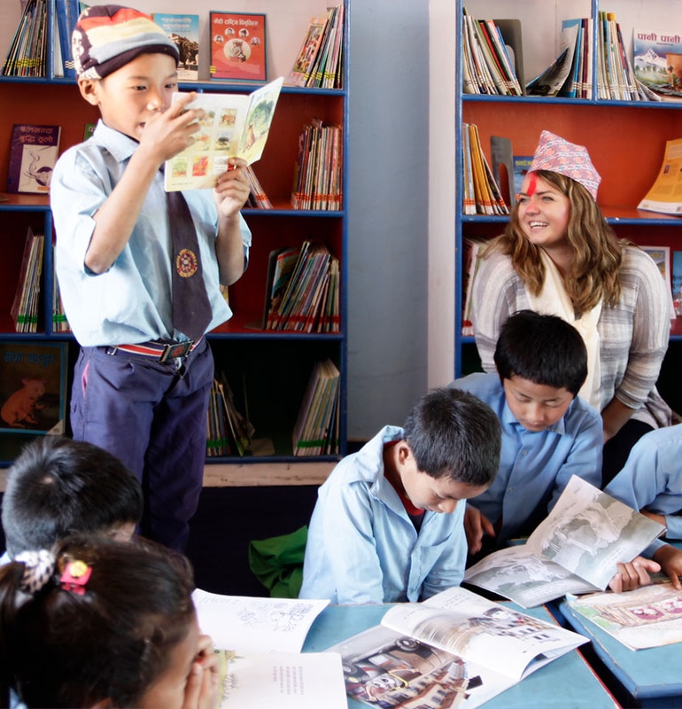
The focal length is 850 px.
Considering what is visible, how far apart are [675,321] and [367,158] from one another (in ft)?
4.73

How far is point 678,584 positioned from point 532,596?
302 mm

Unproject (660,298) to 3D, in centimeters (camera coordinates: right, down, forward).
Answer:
(97, -17, 256)

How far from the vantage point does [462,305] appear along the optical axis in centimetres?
329

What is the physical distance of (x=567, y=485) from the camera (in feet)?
6.16

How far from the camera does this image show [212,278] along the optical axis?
1.79 meters

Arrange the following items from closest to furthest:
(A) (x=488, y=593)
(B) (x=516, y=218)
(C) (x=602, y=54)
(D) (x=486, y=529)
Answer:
(A) (x=488, y=593) → (D) (x=486, y=529) → (B) (x=516, y=218) → (C) (x=602, y=54)

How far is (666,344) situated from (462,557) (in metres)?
1.25

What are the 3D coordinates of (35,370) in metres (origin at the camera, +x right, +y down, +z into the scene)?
(-1.21, 0.06, 3.35)

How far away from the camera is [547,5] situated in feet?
11.1

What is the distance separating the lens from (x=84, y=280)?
1665 mm

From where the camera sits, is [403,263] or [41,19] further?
[403,263]

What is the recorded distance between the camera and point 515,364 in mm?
1992

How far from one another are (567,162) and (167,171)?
56.2 inches

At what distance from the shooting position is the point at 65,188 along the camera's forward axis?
162cm

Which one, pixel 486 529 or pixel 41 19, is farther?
pixel 41 19

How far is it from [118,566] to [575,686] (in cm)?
68

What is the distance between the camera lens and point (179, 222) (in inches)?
67.0

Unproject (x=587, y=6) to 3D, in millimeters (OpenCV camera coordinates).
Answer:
(951, -1340, 3260)

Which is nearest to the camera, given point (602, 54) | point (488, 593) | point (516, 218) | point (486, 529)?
point (488, 593)

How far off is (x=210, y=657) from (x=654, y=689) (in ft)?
2.09

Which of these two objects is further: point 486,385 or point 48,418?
point 48,418

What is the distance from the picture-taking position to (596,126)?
355 centimetres
